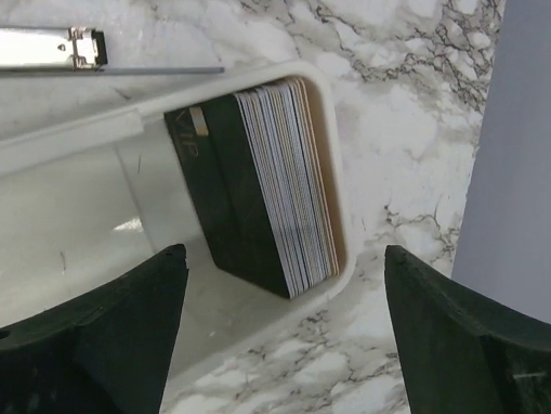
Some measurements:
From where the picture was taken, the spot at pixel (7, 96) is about 15.4 cm away.
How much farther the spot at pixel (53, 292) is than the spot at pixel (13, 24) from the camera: 2.8 cm.
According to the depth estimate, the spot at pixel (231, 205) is 17.3 cm from the camera.
